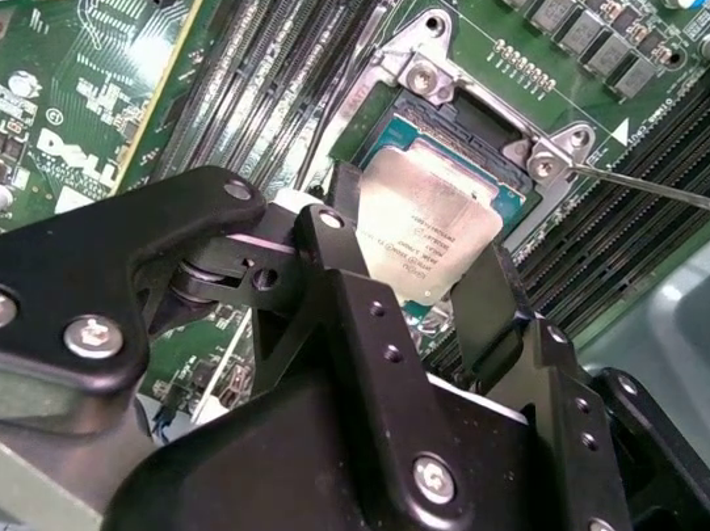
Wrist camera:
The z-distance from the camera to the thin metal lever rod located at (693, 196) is 114 mm.
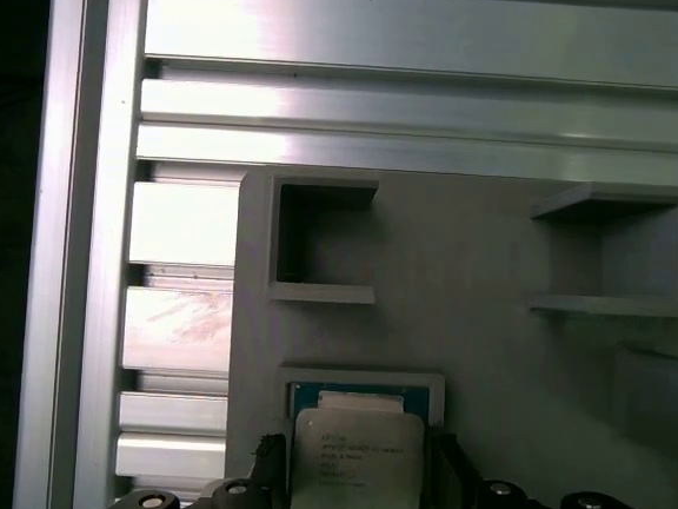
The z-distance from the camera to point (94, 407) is 172 mm.
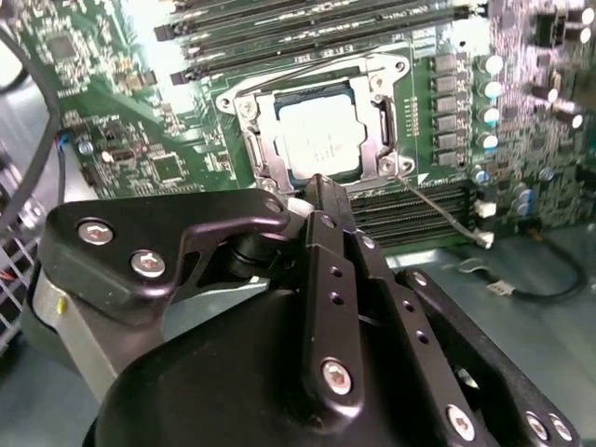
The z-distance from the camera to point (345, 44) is 185 mm.
